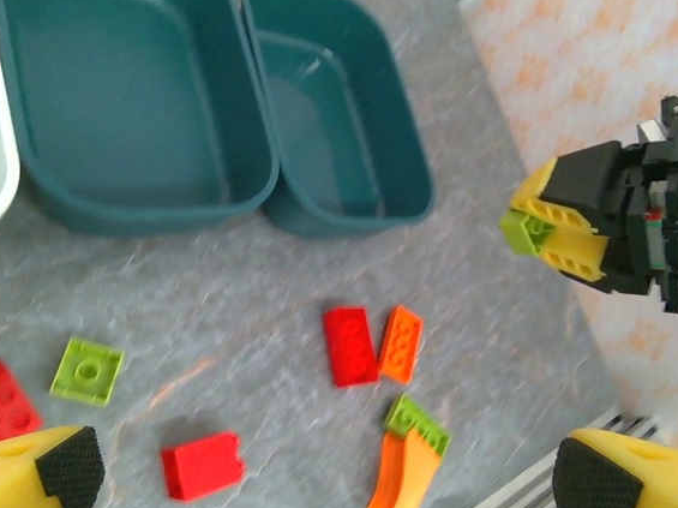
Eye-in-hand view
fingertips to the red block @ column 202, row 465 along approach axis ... 13.5 cm
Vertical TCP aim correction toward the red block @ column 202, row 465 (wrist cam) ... down
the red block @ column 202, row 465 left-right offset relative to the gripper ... left by 7.5 cm
